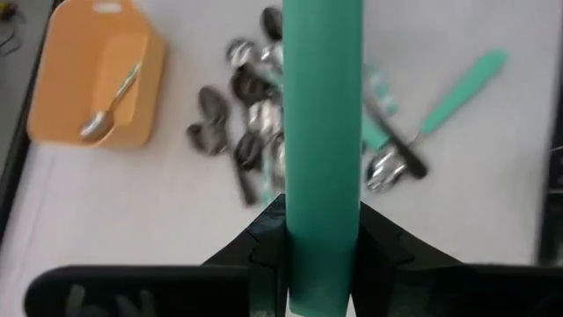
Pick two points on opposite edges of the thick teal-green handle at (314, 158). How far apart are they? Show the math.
Actual size ~ 1.8 cm
Endpoints: (286, 158), (360, 158)
Size in the image = 360 - 286 = 74 px
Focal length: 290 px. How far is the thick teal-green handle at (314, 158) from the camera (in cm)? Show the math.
Distance = focal length * actual size / size in the image = 290 * 1.8 / 74 = 7.1 cm
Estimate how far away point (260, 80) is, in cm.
36.9
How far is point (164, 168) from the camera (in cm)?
40.4
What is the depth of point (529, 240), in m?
0.270
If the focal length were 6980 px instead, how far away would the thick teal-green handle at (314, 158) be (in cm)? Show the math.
Distance = focal length * actual size / size in the image = 6980 * 1.8 / 74 = 169.8 cm
